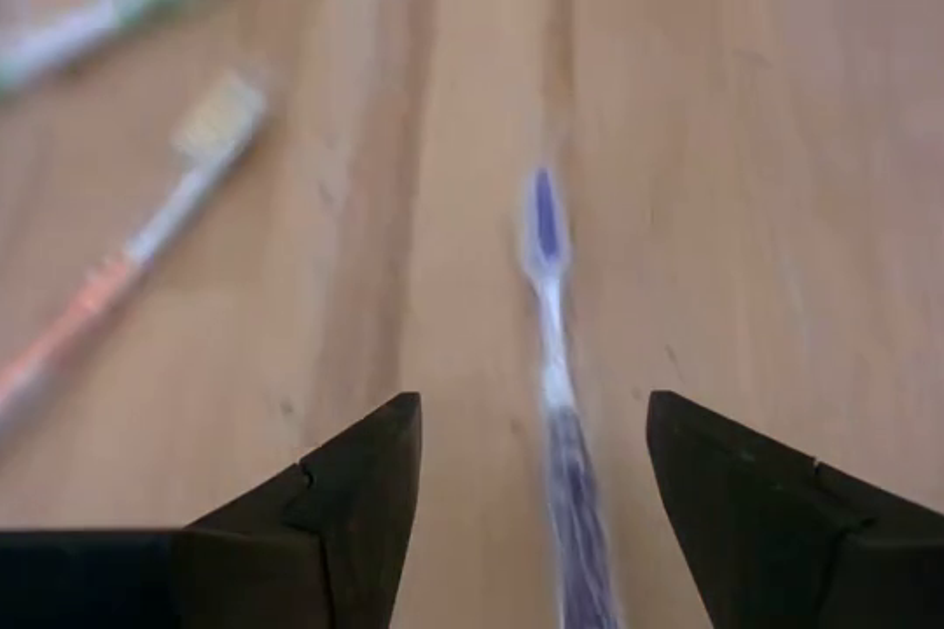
As the camera sees it, are both 'the gripper isn't left of the orange-and-white toothbrush near (83, 304)' and 'the orange-and-white toothbrush near (83, 304) isn't right of the gripper' true?
Yes.
Which of left or right would make the claim 'the orange-and-white toothbrush near (83, 304) isn't on the gripper's ___' the truth, judging by the camera view?
Right.
